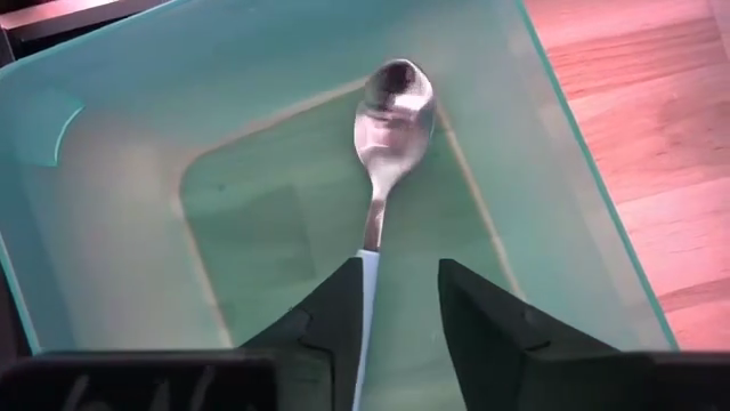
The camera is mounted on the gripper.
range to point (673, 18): 14.5 cm
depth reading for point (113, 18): 14.7 cm
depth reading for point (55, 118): 14.8 cm
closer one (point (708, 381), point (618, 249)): point (708, 381)
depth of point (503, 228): 14.2 cm
